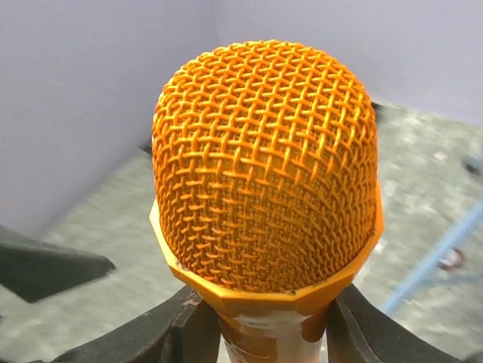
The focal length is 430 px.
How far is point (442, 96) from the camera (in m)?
0.704
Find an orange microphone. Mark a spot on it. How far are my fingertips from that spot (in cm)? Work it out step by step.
Where the fingertips would meet: at (273, 276), depth: about 14.9 cm
Orange microphone: at (269, 222), depth: about 7.6 cm
Ahead = object depth - fingertip depth = 7.6 - 14.9 = -7.3 cm
Right of the fingertips: about 0.2 cm
Down from the fingertips: about -1.9 cm
Distance = sqrt(ahead^2 + right^2 + down^2) = sqrt((-7.3)^2 + 0.2^2 + (-1.9)^2) = 7.5 cm
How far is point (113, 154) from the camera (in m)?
0.827
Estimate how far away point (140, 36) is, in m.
0.785
